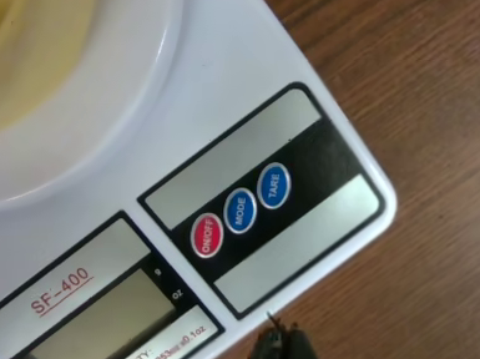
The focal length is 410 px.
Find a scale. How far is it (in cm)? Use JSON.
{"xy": [106, 242], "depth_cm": 13.6}
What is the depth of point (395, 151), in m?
0.161
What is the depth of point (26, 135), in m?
0.117
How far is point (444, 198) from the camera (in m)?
0.163
